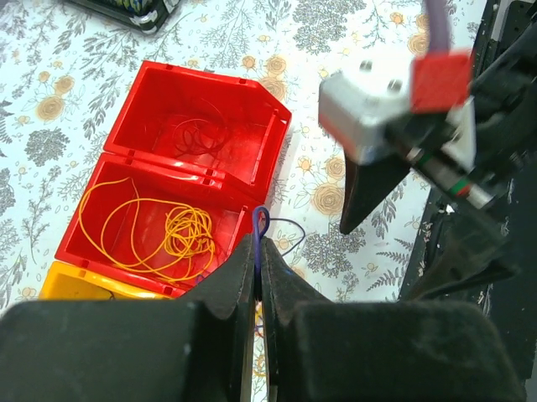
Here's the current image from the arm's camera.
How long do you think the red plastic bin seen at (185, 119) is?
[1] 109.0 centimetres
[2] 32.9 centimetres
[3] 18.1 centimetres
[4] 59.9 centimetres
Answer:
3
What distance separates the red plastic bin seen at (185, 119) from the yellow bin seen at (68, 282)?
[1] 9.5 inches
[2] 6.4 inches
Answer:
1
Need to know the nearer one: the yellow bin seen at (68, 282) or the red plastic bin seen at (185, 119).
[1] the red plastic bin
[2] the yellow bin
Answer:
2
